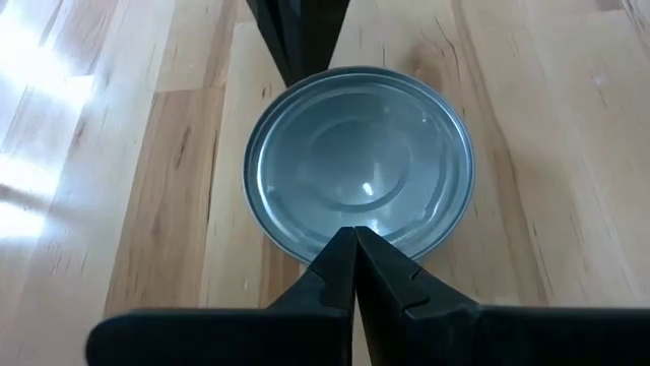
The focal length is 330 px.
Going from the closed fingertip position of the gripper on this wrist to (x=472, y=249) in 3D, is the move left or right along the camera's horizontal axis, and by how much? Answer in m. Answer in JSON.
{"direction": "right", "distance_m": 0.051}

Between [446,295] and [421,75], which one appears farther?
[421,75]

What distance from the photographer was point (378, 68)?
0.133m

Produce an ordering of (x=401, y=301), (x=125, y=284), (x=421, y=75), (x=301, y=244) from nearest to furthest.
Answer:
(x=401, y=301) → (x=301, y=244) → (x=125, y=284) → (x=421, y=75)

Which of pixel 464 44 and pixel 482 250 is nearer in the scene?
pixel 482 250

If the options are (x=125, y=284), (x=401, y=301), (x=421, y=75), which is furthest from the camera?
(x=421, y=75)

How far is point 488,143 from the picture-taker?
15.5cm

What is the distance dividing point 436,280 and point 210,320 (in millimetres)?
49

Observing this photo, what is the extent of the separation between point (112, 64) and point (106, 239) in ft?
0.376

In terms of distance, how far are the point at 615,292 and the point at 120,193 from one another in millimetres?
224

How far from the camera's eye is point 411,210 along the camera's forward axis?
124 millimetres

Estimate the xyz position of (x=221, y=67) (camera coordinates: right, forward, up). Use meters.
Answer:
(-0.062, 0.192, 0.069)

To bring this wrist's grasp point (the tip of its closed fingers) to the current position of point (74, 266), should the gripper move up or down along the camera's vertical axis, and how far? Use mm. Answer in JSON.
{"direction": "down", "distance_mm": 19}

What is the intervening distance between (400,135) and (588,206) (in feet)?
0.287

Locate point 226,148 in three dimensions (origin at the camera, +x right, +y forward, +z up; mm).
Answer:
(-52, 170, 19)

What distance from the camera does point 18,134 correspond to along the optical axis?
18.9 cm

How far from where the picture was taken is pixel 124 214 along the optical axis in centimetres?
16.1

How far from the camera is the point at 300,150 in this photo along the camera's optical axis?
0.134m

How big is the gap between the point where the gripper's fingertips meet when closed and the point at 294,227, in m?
0.026

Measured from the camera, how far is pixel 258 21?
14.2cm

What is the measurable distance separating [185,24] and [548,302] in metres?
0.246

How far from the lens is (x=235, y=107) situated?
0.180m

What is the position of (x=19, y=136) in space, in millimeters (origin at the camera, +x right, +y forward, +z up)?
(-177, 188, 28)

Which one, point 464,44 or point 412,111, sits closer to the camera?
point 412,111

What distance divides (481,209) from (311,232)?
0.252 feet

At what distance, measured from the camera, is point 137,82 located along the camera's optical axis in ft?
0.638

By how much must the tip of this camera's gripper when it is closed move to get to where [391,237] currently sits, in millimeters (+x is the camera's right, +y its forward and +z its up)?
(13, 10, 0)
